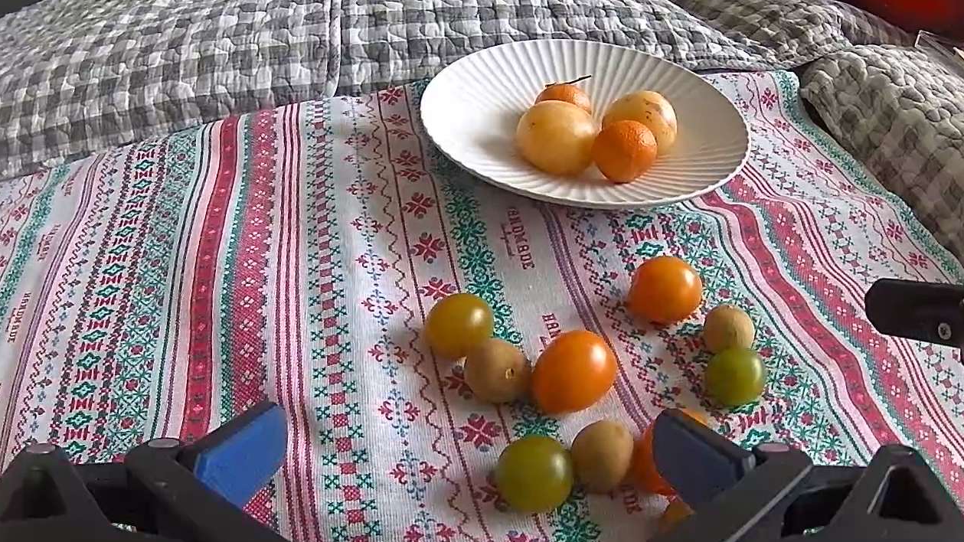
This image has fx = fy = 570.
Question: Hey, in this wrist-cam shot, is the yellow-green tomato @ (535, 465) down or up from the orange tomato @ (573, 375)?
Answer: down

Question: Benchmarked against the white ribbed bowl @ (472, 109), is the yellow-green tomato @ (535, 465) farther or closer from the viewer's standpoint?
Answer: closer

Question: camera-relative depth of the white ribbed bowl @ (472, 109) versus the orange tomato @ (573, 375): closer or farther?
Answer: farther

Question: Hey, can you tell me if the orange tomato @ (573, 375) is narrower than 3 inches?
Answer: Yes

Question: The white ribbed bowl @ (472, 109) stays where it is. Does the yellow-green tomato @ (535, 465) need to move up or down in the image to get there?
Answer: up

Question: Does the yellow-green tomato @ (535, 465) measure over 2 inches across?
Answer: No

